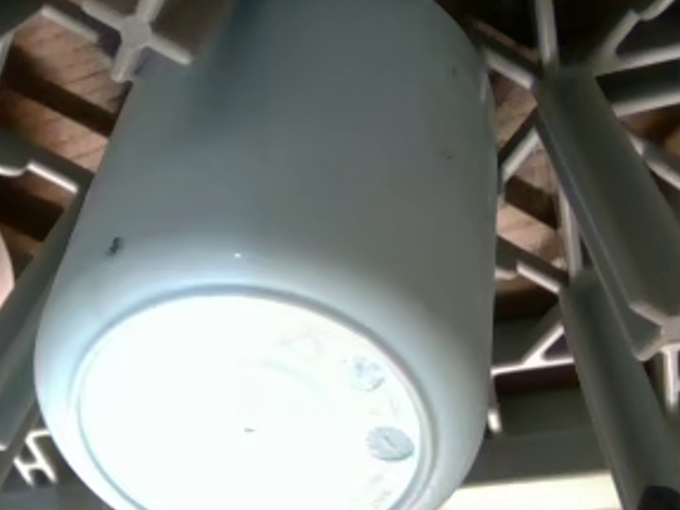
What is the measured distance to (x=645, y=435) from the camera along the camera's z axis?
0.502 ft

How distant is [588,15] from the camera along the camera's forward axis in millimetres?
163

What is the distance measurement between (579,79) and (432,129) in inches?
2.07

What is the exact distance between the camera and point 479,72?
0.480ft

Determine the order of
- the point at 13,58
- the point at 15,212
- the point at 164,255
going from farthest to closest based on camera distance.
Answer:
the point at 15,212, the point at 13,58, the point at 164,255

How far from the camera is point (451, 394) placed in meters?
0.101

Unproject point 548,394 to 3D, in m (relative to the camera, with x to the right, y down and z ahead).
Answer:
(0.058, 0.040, 0.223)

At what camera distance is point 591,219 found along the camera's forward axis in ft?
0.398

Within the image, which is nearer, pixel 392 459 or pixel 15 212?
pixel 392 459

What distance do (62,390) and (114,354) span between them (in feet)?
0.034

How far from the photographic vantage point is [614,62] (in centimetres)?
16.0

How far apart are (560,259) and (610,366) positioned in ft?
0.114

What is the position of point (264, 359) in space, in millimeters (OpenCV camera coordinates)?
(-10, 13, 98)

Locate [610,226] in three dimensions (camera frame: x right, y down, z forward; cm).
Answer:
(3.9, -0.4, 11.5)

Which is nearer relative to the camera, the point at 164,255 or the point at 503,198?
the point at 164,255

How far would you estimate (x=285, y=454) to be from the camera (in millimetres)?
105

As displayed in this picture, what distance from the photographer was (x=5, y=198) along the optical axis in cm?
19.7

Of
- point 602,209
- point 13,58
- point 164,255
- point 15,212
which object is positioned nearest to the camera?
point 164,255

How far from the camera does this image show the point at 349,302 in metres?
0.094

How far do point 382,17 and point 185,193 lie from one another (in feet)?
0.167

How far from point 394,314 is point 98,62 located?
11.7 cm

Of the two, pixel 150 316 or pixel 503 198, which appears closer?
pixel 150 316
